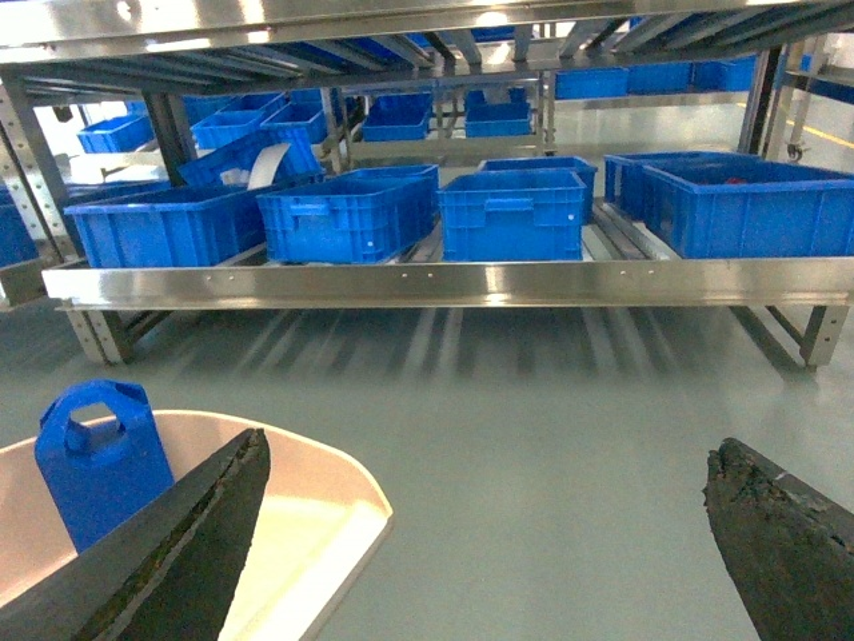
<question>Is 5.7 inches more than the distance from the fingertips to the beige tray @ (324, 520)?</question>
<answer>no</answer>
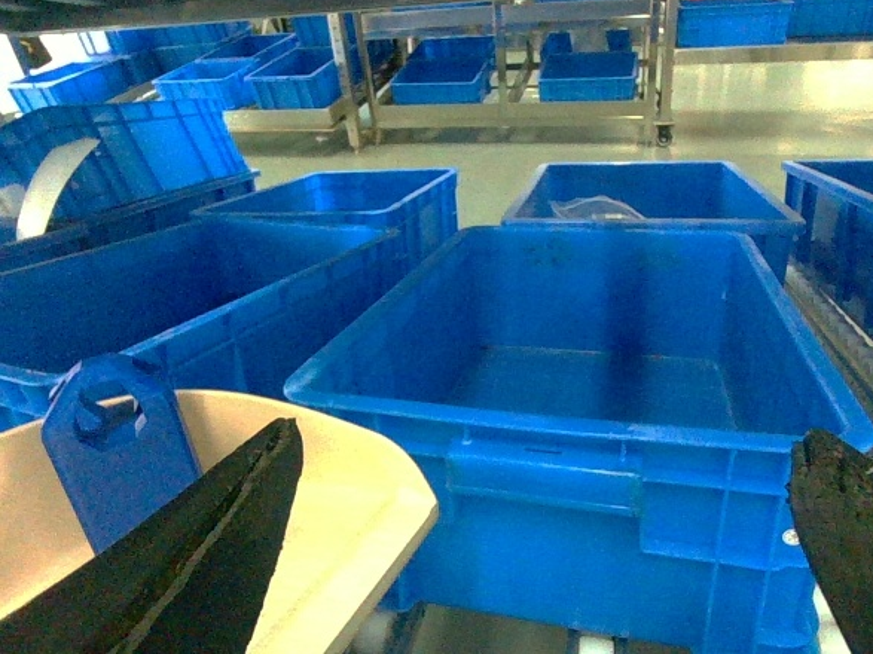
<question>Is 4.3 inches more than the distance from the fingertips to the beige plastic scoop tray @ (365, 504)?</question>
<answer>no</answer>
